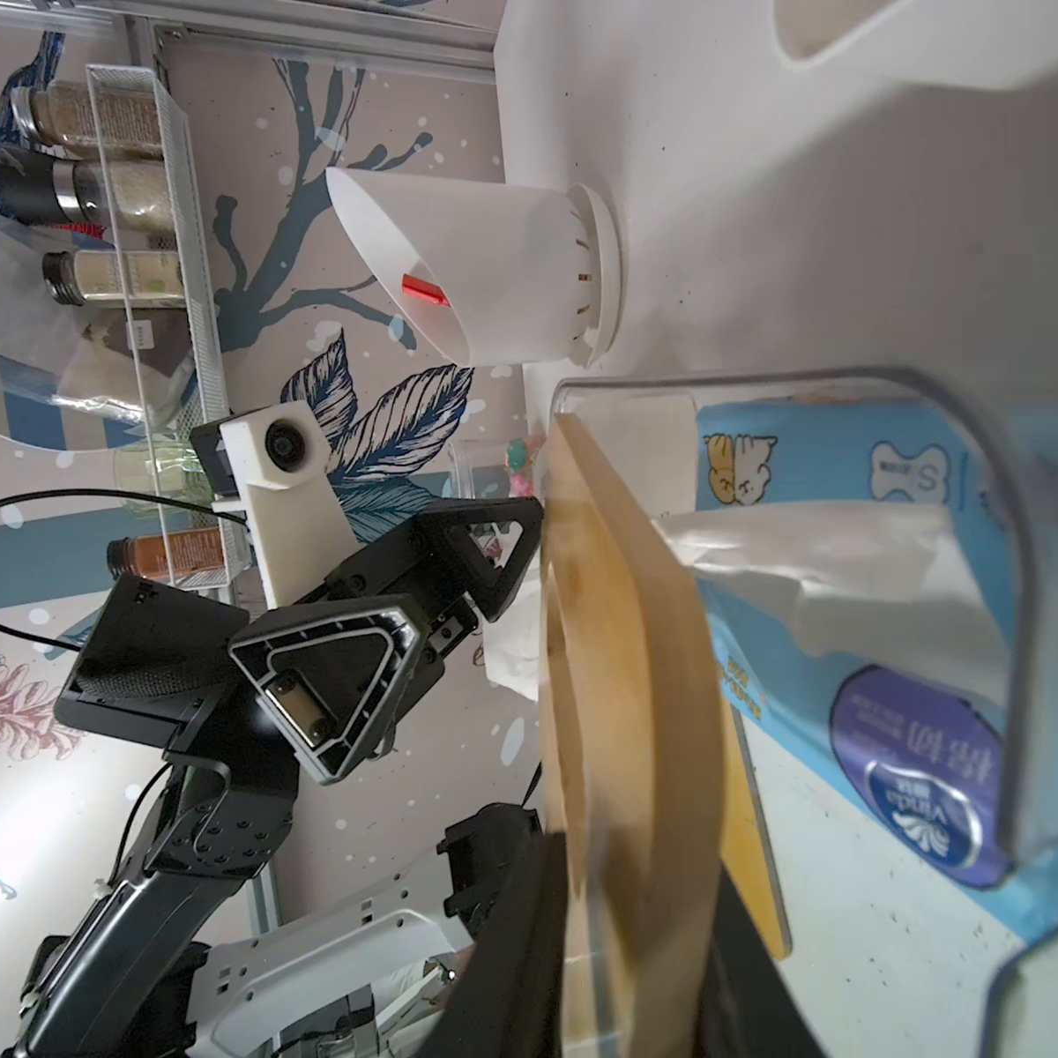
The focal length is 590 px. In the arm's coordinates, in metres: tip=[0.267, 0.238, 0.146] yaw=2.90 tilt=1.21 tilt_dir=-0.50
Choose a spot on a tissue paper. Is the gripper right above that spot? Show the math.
Tissue paper: at (906, 733)
Spot straight below the gripper: (959, 758)
Offset right in the picture: about -0.012 m
Offset up in the picture: about -0.001 m
Picture right, in the arm's axes = (cos(yaw), sin(yaw)) = (cos(2.90), sin(2.90)) = (-0.971, 0.239)
Picture up, in the arm's axes = (-sin(yaw), cos(yaw)) = (-0.239, -0.971)
Move = offset right * picture right + offset up * picture up = -0.012 * (-0.971, 0.239) + (-0.001) * (-0.239, -0.971) = (0.012, -0.002) m
Goal = tip + move = (0.267, 0.238) + (0.012, -0.002) = (0.279, 0.236) m
Length of the move = sqrt(0.012^2 + (-0.002)^2) = 0.012 m
Lined up (within 0.02 m)? 0.012 < 0.02, so yes
